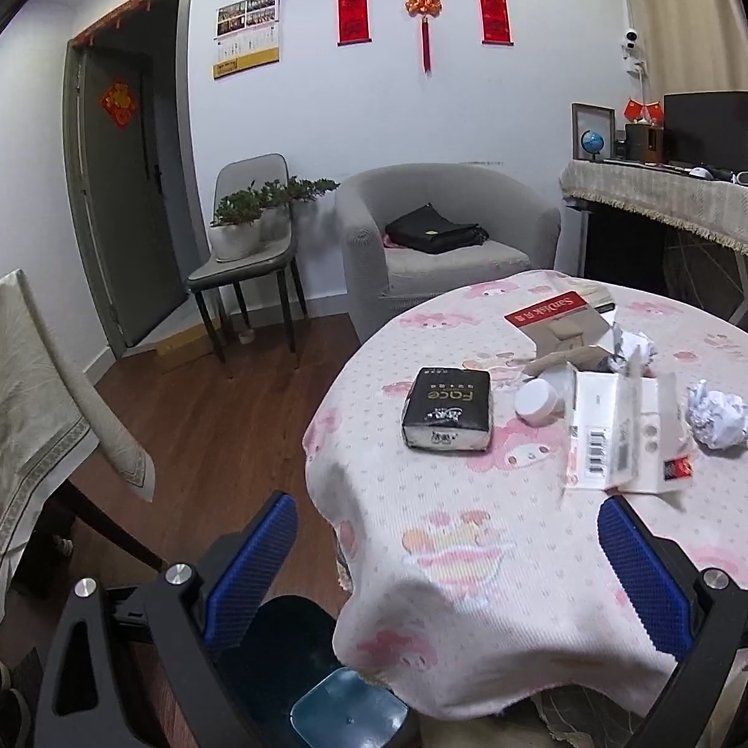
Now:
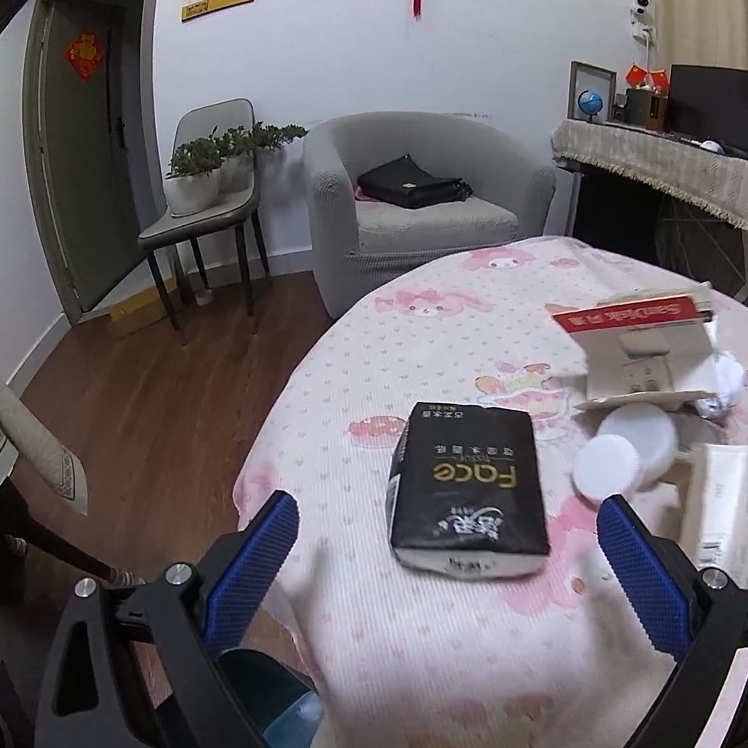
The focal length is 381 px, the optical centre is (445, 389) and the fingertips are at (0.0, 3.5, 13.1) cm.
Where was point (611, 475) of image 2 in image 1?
[534, 399]
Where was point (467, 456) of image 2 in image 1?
[447, 388]
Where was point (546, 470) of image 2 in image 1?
[501, 406]
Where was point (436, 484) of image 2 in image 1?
[428, 400]
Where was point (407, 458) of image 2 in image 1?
[414, 391]
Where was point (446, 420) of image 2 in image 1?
[437, 374]
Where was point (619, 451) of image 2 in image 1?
[539, 385]
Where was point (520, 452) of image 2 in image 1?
[477, 386]
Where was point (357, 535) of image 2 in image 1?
[385, 435]
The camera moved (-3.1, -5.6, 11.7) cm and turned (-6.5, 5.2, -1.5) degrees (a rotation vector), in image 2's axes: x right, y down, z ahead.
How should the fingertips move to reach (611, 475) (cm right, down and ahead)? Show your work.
In image 1: (534, 399)
Lens distortion: noticeable, but triangulation still works here
Without the rotation = (534, 399) rotated by (6.5, -5.2, 1.5) degrees = (499, 358)
Shift in y = 358 − 475 = -117 px
Pixels from centre = 358 − 389 = -31 px
Depth = (focal length × move down − pixels from centre × move ahead) ÷ shift = (381 × (-5.6) − (-31) × 11.7) ÷ (-117) = (-2133.6 − (-362.7)) ÷ (-117) = -1770.9 ÷ (-117) = 15.1 cm
Right of the camera ≈ 7.2 cm
Down from the camera ≈ 3.8 cm
From the fingertips = (right, down, depth) − fingertips = (7.2, 3.8, 15.1) − (0.0, 3.5, 13.1) = (7.2, 0.3, 2.0) cm
Is that point where the fingertips would close? no
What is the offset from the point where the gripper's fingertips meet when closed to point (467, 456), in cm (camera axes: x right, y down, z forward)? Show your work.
In image 1: (447, 388)
Lens distortion: small
Without the rotation = (447, 388) rotated by (6.5, -5.2, 1.5) degrees = (413, 344)
Shift in y = 344 − 456 = -112 px
Pixels from centre = 344 − 389 = -45 px
Depth = (focal length × move down − pixels from centre × move ahead) ÷ shift = (381 × (-5.6) − (-45) × 11.7) ÷ (-112) = (-2133.6 − (-526.5)) ÷ (-112) = -1607.1 ÷ (-112) = 14.3 cm
Right of the camera = (x − centre x) × depth ÷ focal length = (467 − 445) × 14.3 ÷ 381 = 0.8 cm
Down from the camera = (y − centre y) × depth ÷ focal length = (456 − 389) × 14.3 ÷ 381 = 2.5 cm
From the fingertips = (right, down, depth) − fingertips = (0.8, 2.5, 14.3) − (0.0, 3.5, 13.1) = (0.8, -1.0, 1.2) cm
Is that point where the fingertips would close? maybe
